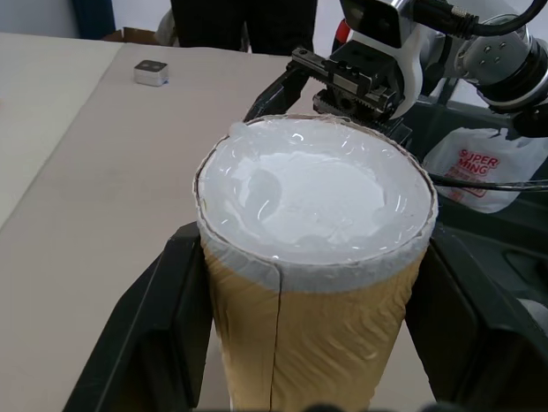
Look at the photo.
Check which of the cup at <313, 257> and the surface at <531, 151> is farther from the camera. surface at <531, 151>
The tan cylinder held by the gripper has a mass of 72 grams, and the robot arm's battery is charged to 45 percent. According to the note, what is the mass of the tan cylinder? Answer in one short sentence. The tan cylinder has a mass of 72 grams.
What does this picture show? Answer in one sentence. A black gripper holds a tan, cup-like cylinder with a whitish top above a pale table, with a robot arm and a white plastic bag with red lettering in the background.
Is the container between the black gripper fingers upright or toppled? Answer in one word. Upright
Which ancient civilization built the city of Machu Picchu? The Inca
How far off is the surface at <409, 281> from whoever took this picture, in inches? Just the number. 2.8
Next, the distance between the surface at <531, 151> and the cup at <313, 257>. Report lengths in inches. Just the number. 46.4
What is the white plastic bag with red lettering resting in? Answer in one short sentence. The bag is resting in a dark bin or tray.
